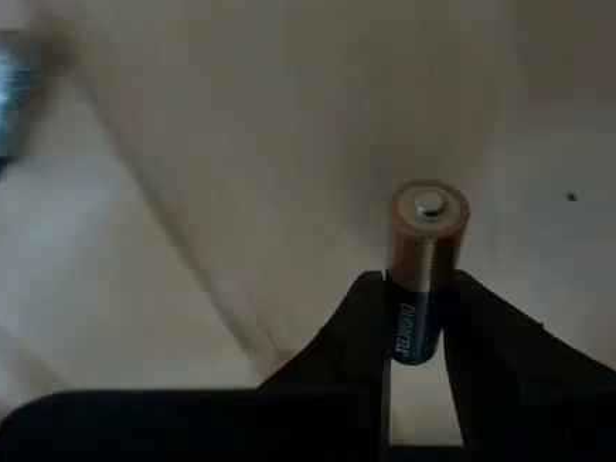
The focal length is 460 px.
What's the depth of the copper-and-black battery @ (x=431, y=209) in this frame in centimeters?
about 8.2 centimetres

